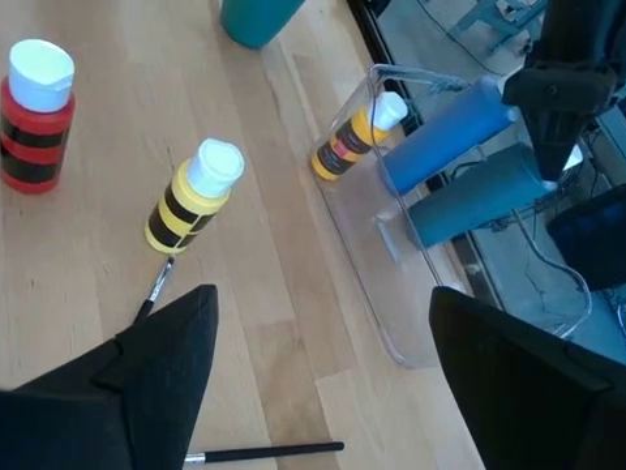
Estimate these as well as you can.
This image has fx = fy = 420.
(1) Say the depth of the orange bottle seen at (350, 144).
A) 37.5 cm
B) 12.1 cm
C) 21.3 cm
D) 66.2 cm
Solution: A) 37.5 cm
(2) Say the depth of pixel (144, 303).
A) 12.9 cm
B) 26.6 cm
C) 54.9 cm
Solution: B) 26.6 cm
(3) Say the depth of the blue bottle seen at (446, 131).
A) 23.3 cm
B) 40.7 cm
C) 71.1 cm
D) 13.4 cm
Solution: B) 40.7 cm
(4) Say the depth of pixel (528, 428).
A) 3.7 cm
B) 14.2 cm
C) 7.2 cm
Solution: C) 7.2 cm
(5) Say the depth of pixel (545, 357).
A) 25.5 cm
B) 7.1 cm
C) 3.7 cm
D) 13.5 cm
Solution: B) 7.1 cm
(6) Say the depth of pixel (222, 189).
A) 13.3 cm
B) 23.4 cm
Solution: B) 23.4 cm
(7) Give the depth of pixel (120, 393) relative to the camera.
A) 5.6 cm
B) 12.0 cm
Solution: A) 5.6 cm
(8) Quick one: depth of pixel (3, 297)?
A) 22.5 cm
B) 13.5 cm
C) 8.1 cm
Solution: A) 22.5 cm
